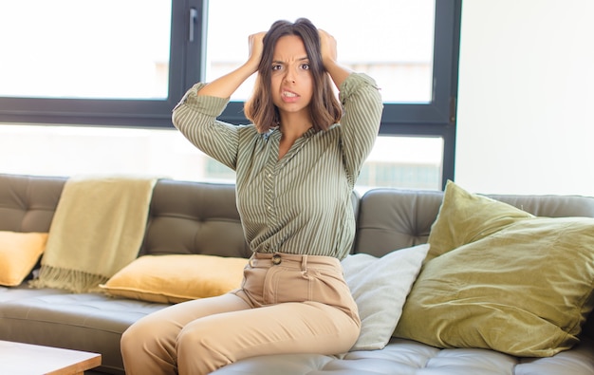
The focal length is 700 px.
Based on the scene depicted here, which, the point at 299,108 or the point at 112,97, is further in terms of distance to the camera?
the point at 112,97

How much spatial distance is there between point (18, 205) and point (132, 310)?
3.41 ft

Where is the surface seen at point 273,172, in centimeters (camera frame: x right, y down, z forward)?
(-6, -4, 185)

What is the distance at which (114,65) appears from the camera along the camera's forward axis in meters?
3.44

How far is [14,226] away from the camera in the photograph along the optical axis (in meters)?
2.99

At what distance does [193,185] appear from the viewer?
2793 mm

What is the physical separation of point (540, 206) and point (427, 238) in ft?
1.25

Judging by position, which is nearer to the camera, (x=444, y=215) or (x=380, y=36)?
(x=444, y=215)

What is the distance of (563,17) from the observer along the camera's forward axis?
2.61 metres

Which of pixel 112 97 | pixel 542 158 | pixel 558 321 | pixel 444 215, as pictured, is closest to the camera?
pixel 558 321

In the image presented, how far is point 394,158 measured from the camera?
116 inches

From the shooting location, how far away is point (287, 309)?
165 cm

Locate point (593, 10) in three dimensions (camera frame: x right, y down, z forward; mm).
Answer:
(1092, -650, 2578)

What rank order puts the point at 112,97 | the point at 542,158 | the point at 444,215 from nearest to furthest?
the point at 444,215
the point at 542,158
the point at 112,97

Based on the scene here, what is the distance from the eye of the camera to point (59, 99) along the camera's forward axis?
11.1 ft

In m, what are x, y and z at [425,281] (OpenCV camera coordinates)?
(0.37, 0.27, 2.02)

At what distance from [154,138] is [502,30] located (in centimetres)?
164

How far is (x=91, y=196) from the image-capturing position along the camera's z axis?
113 inches

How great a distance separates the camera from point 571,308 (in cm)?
176

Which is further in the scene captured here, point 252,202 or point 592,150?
point 592,150

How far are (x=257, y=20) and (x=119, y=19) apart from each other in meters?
0.74

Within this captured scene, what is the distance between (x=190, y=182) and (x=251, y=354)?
4.42ft

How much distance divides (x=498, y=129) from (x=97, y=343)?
1646mm
